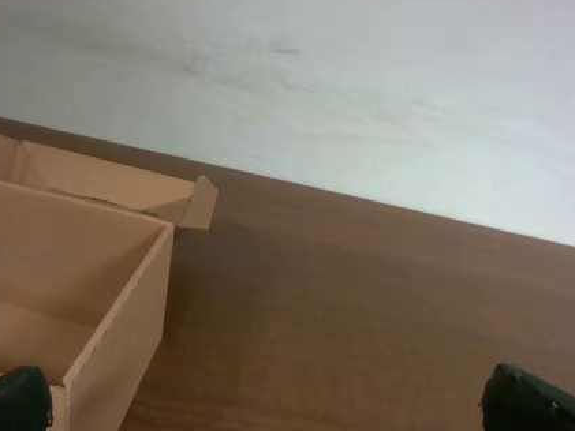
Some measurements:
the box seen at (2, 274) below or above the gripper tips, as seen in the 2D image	Above.
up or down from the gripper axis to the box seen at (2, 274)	Down.
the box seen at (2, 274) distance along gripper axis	197 mm.
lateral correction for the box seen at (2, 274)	Left.
